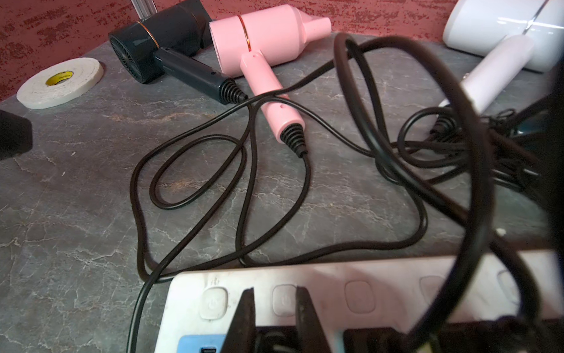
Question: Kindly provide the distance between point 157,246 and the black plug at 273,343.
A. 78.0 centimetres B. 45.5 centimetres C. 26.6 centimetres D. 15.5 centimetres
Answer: D.

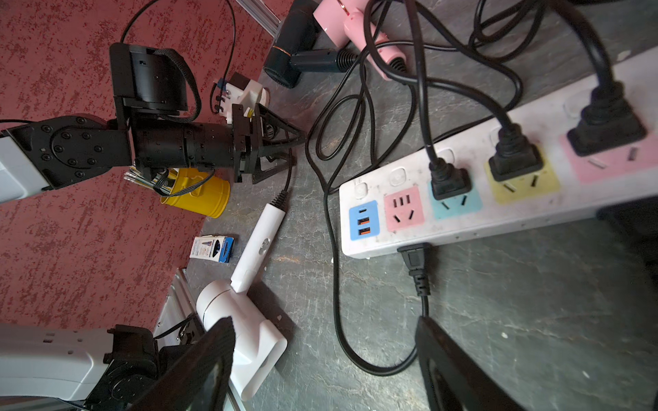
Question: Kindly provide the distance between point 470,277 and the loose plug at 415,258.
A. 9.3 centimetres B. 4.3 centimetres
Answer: B.

